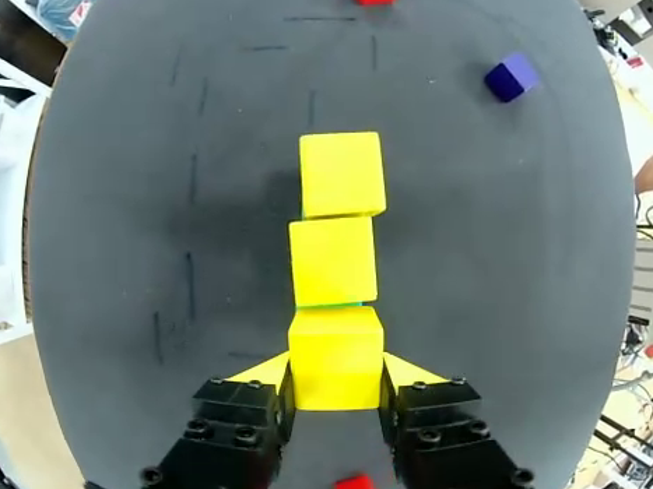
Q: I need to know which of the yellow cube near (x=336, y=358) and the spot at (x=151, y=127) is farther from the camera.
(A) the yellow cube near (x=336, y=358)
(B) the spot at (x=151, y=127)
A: (B) the spot at (x=151, y=127)
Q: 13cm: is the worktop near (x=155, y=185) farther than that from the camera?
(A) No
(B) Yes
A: (B) Yes
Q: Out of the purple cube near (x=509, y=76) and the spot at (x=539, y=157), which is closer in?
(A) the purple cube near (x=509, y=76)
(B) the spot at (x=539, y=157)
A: (A) the purple cube near (x=509, y=76)
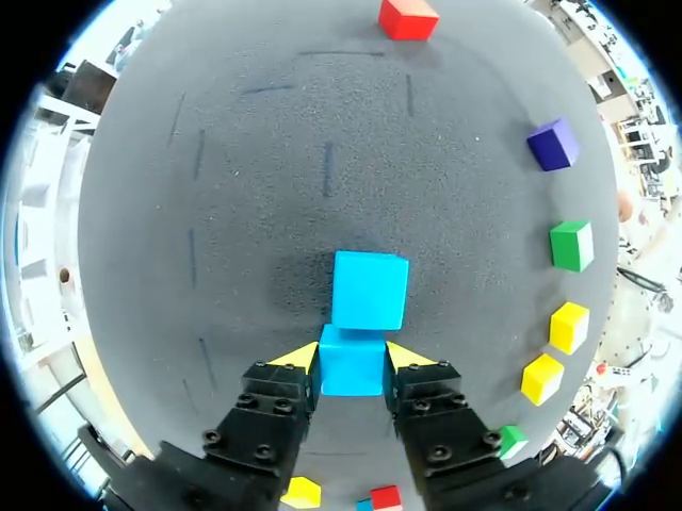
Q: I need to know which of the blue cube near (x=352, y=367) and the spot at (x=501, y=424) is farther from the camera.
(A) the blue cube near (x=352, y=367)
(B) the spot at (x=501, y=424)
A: (B) the spot at (x=501, y=424)
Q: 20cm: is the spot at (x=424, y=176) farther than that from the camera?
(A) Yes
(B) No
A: (B) No
